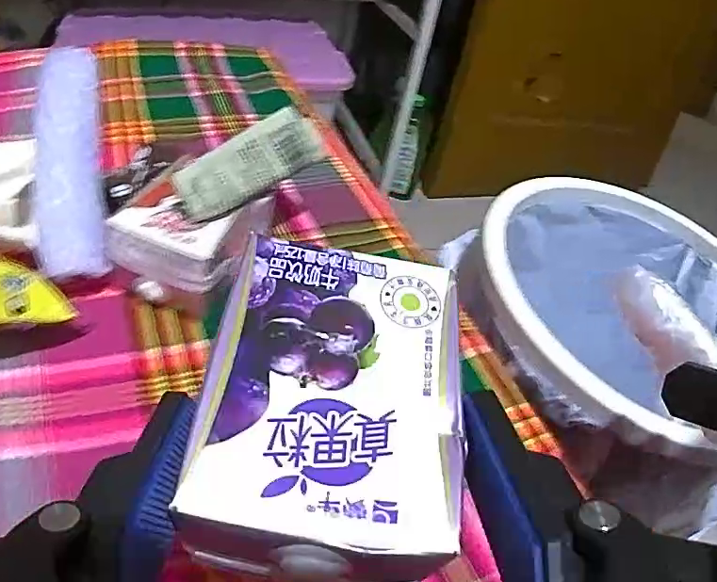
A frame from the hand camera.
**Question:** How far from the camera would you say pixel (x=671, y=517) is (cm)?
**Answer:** Its depth is about 28.3 cm.

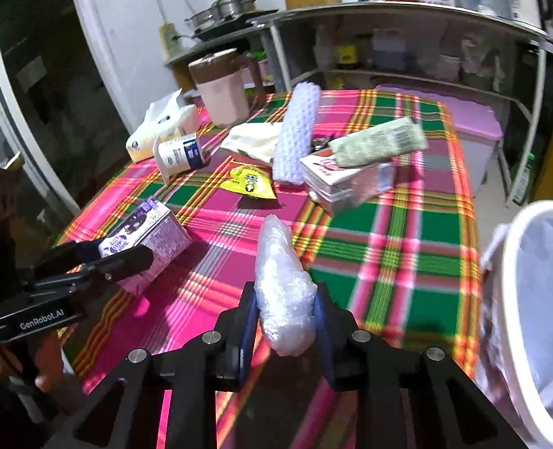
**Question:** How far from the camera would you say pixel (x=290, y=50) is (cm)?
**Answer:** Its depth is about 89.1 cm.

